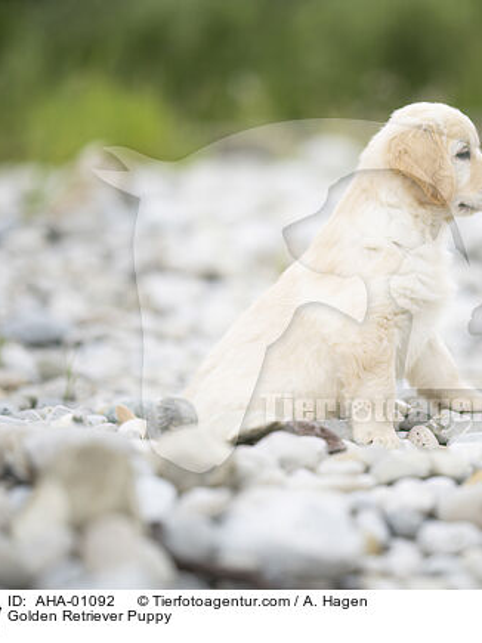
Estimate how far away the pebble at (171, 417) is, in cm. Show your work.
Opposite edges: (146, 426), (194, 409)
Real span ≈ 15.1 cm
Apparent span = √((194 - 146)² + (426 - 409)²) = 51 px
Focal length ≈ 890 px
Distance from the camera = focal length · real span / apparent span = 890 · 15.1 / 51 = 263.5 cm
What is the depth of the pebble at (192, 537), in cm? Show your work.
Opposite edges: (160, 537), (217, 537)
Real span ≈ 12.2 cm
Apparent span = 217 - 160 = 57 px
Distance from the camera = focal length · real span / apparent span = 890 · 12.2 / 57 = 190.5 cm
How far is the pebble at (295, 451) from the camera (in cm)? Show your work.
Opposite edges: (254, 445), (326, 457)
Real span ≈ 19.2 cm
Apparent span = √((326 - 254)² + (457 - 445)²) = 73 px
Distance from the camera = focal length · real span / apparent span = 890 · 19.2 / 73 = 234.1 cm
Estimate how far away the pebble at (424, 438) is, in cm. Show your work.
Opposite edges: (407, 438), (437, 438)
Real span ≈ 9.3 cm
Apparent span = 437 - 407 = 30 px
Distance from the camera = focal length · real span / apparent span = 890 · 9.3 / 30 = 275.9 cm
